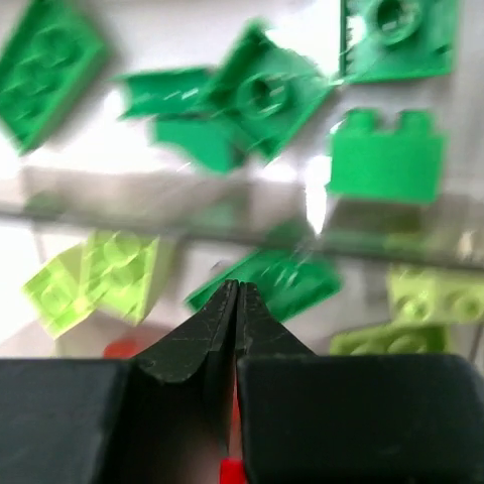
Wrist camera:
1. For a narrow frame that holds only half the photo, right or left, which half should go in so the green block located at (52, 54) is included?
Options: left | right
left
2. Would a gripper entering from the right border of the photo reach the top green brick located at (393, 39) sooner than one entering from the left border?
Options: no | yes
yes
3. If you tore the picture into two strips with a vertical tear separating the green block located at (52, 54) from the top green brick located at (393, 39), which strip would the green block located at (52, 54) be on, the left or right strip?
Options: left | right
left
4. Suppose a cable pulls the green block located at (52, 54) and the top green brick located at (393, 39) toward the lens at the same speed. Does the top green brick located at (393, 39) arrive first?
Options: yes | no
yes
